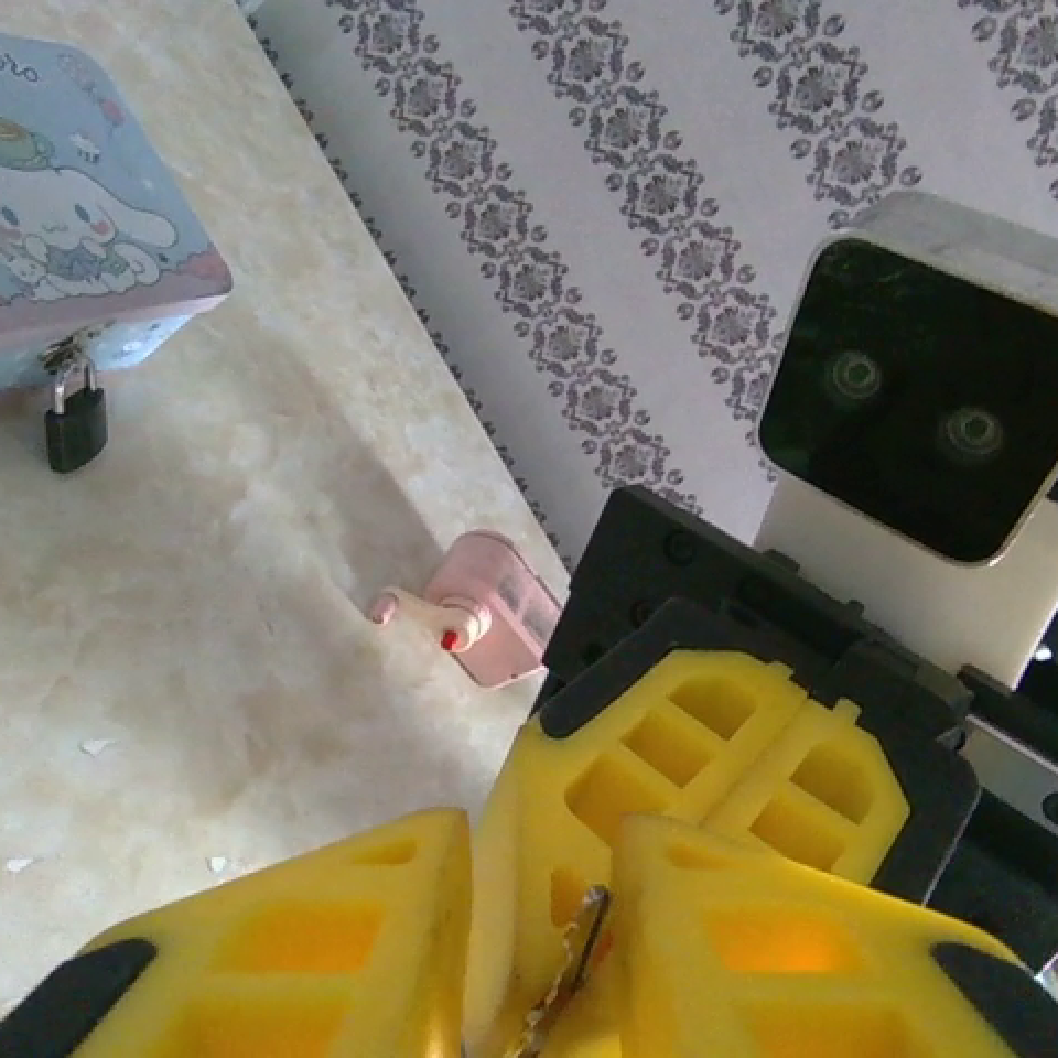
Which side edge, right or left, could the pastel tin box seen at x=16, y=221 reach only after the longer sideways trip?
right
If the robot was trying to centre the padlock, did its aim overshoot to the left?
no
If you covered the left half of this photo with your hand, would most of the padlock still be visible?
no
